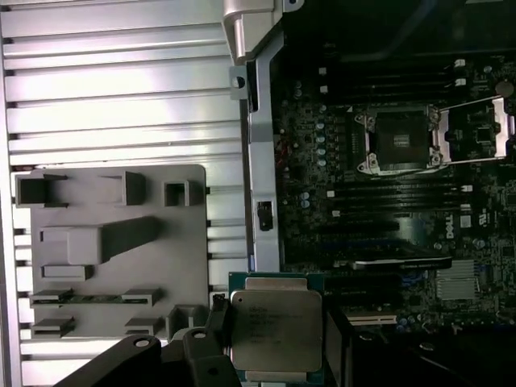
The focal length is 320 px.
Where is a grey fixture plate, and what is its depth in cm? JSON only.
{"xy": [114, 251], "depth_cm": 27.4}
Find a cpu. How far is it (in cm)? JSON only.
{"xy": [276, 330], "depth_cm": 14.3}
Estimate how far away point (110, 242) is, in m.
0.266
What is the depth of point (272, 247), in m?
0.215
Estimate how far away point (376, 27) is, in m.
0.284
